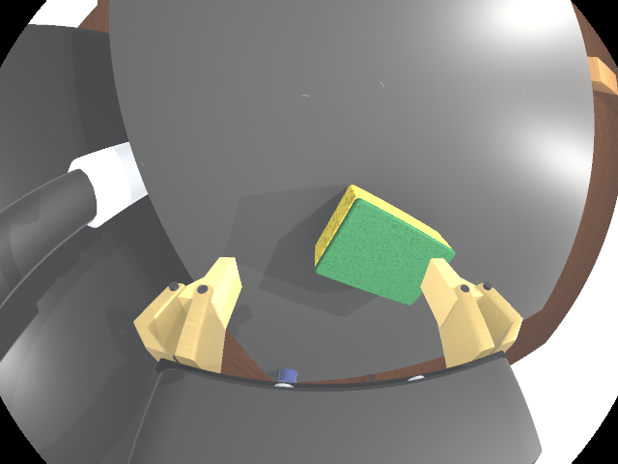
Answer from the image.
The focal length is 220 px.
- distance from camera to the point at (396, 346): 28 cm
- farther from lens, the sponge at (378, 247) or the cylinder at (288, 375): the cylinder
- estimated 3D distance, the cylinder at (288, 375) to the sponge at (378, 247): 29 cm
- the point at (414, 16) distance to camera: 10 cm
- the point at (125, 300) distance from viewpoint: 35 cm
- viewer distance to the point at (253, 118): 15 cm
